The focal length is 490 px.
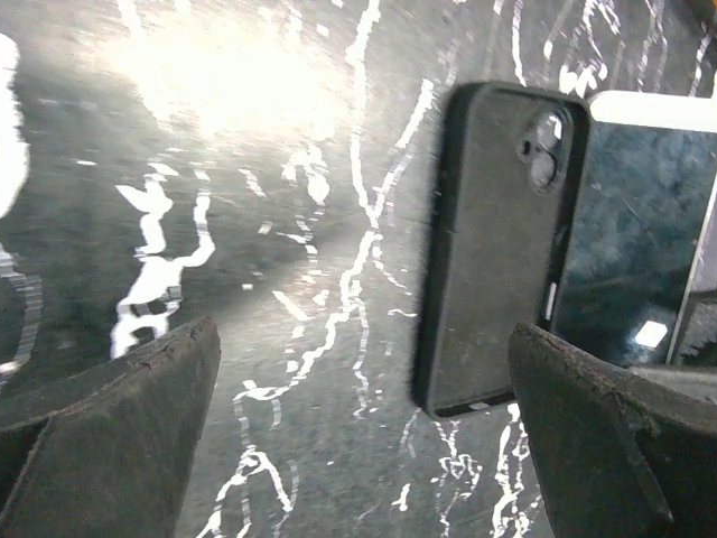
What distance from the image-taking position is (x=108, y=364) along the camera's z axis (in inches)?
4.16

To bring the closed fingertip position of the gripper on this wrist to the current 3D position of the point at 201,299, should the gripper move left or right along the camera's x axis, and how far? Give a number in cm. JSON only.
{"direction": "left", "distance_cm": 5.5}

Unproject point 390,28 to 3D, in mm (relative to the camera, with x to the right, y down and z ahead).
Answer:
(11, -85, 172)

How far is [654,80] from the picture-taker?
0.245 meters

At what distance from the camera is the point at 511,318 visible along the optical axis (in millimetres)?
239

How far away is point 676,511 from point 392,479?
18.2 centimetres

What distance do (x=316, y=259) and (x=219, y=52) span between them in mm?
76

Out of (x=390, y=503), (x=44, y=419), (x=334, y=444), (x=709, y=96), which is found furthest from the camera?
(x=709, y=96)

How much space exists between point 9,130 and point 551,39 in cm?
20.2

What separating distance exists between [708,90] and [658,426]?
28.0 centimetres

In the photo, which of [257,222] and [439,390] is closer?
[257,222]

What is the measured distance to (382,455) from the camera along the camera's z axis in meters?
0.227

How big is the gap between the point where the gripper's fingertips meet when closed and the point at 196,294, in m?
0.059

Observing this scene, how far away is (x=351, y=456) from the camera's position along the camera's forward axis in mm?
218

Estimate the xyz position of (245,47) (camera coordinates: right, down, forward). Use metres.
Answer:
(-0.035, -0.069, 0.152)

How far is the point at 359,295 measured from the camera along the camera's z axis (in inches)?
7.71

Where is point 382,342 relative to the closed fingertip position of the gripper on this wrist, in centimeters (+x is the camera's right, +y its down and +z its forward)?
(0.9, 1.2, 5.9)

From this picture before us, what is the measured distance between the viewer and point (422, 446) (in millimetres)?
238

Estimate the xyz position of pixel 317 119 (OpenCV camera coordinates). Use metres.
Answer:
(-0.014, -0.052, 0.168)

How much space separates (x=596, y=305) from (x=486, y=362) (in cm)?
7.7

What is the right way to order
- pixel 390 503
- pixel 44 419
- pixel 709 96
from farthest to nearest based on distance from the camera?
pixel 709 96
pixel 390 503
pixel 44 419

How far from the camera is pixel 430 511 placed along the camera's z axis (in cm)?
25.4

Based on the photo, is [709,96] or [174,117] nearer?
[174,117]

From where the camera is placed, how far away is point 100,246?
14.8 centimetres

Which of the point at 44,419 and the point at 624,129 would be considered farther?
the point at 624,129

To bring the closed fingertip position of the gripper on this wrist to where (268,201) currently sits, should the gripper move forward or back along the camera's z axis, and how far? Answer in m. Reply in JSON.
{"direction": "forward", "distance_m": 0.019}

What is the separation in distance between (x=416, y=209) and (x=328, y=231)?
1.55 inches
